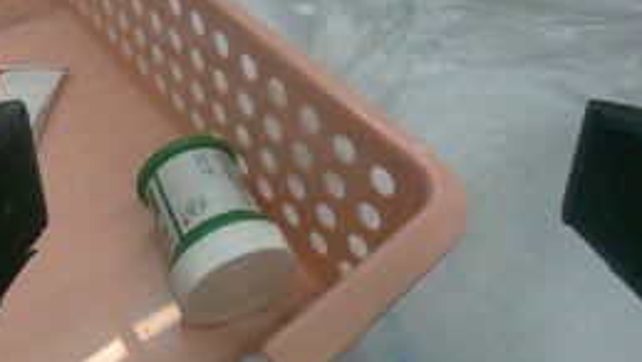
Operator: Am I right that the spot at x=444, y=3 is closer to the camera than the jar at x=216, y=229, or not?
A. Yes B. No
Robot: B. No
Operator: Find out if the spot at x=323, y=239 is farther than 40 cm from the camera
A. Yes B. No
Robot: B. No
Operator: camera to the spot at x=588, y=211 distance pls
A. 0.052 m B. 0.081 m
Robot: B. 0.081 m
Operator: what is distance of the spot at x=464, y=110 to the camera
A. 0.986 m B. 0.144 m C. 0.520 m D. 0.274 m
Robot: D. 0.274 m
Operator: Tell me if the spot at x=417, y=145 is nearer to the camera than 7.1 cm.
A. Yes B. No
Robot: B. No
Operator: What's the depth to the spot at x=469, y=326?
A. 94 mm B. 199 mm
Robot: B. 199 mm
